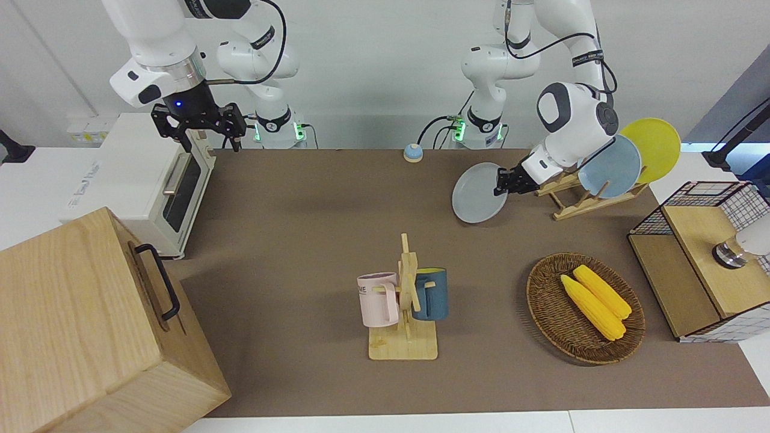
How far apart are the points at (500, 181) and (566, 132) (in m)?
0.217
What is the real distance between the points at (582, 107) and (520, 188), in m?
0.272
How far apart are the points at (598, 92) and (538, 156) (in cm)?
19.1
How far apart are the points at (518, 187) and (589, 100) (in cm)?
28.2
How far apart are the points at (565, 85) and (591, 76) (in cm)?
11.0
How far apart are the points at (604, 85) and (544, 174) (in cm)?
25.2
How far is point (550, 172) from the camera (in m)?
0.840
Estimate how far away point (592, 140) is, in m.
0.758
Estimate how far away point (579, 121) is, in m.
0.766
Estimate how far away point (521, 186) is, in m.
0.979
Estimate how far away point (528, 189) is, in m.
0.997
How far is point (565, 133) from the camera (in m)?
0.792
